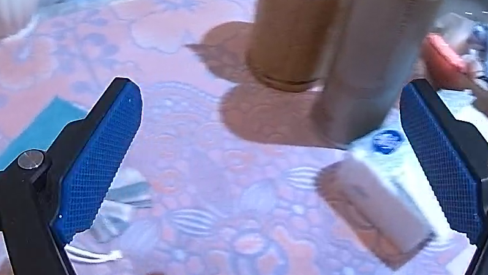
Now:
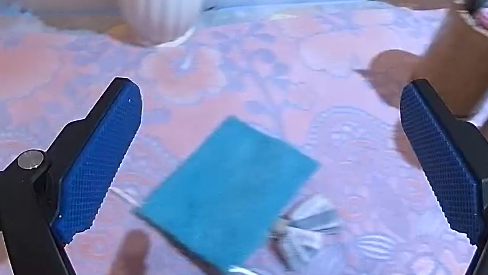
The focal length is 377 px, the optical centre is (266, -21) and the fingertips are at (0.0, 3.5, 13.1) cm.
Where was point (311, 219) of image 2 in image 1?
[119, 191]
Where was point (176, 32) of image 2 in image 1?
[15, 25]
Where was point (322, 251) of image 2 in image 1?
[133, 225]
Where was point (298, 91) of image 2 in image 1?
[124, 70]
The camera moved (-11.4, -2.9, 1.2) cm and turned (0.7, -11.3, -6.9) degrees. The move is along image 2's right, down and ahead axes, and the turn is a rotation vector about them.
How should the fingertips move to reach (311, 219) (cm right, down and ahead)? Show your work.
Same point in image 1: (119, 191)
Lens distortion: too large to triangulate
Depth ~ 23.8 cm
Right of the camera ~ 3.4 cm
Down from the camera ~ 17.8 cm
From the fingertips = (right, down, depth) - fingertips = (3.4, 17.8, 23.8) - (0.0, 3.5, 13.1) = (3.4, 14.3, 10.7) cm
Is that point where the fingertips would close? no
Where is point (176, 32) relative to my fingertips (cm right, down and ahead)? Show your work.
Same point in image 1: (15, 25)
Lens distortion: too large to triangulate
Depth ~ 37.8 cm
Right of the camera ~ -9.3 cm
Down from the camera ~ 5.4 cm
From the fingertips = (right, down, depth) - fingertips = (-9.3, 5.4, 37.8) - (0.0, 3.5, 13.1) = (-9.3, 1.9, 24.7) cm
Is that point where the fingertips would close? no
